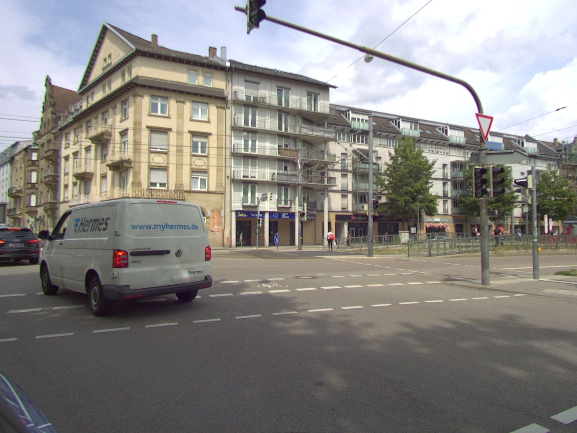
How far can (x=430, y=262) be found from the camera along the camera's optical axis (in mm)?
18633

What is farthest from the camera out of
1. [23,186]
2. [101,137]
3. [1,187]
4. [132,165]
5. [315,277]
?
[1,187]

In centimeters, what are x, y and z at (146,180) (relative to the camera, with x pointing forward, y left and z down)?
(3519, 1367, -336)

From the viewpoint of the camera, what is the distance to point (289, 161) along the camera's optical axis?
40544mm

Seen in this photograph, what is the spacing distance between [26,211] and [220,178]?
40.5m

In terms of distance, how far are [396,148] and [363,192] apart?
8830mm

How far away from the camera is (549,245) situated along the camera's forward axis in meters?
25.2

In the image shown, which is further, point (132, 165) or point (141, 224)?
point (132, 165)

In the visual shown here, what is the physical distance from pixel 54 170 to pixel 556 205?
77.0 m

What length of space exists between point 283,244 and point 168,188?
15467mm

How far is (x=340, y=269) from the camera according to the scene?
15.0 metres

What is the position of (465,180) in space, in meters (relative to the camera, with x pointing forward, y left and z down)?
(52.63, -26.28, -5.12)

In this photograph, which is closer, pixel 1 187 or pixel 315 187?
pixel 315 187

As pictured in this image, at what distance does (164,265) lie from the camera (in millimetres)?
5854

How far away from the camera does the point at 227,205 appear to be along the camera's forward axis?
3791 centimetres

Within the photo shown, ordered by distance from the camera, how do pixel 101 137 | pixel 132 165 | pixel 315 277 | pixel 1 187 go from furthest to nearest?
pixel 1 187
pixel 101 137
pixel 132 165
pixel 315 277

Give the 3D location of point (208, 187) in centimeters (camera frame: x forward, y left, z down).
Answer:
(3738, 816, -289)

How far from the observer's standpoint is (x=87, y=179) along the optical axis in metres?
42.0

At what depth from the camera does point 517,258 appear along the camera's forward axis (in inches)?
875

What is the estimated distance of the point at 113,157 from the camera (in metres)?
38.4

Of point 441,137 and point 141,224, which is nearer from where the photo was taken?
point 141,224

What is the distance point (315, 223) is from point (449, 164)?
84.3 feet

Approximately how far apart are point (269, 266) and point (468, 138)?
56.9 m
